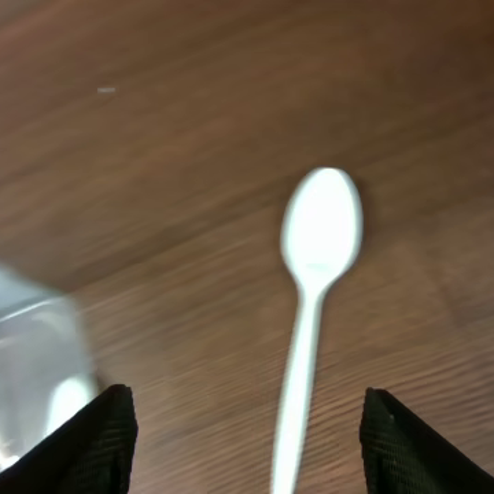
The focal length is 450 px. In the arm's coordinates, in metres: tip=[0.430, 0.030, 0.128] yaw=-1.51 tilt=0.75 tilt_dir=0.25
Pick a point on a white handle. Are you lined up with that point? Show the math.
White handle: at (303, 343)
Spot straight below the gripper: (294, 396)
Offset right in the image ≈ 0.006 m
Offset up in the image ≈ 0.026 m
Image right, in the arm's axes = (cos(yaw), sin(yaw)) = (cos(-1.51), sin(-1.51)) = (0.061, -0.998)
Image up, in the arm's axes = (-sin(yaw), cos(yaw)) = (0.998, 0.061)
Move = offset right × image right + offset up × image up = 0.006 × (0.061, -0.998) + 0.026 × (0.998, 0.061) = (0.026, -0.004) m
Target = tip + move = (0.430, 0.030) + (0.026, -0.004) = (0.456, 0.026) m
Distance to move = √(0.026² + (-0.004)²) = 0.026 m
Lined up (within 0.02 m)? 0.026 ≥ 0.02, so no
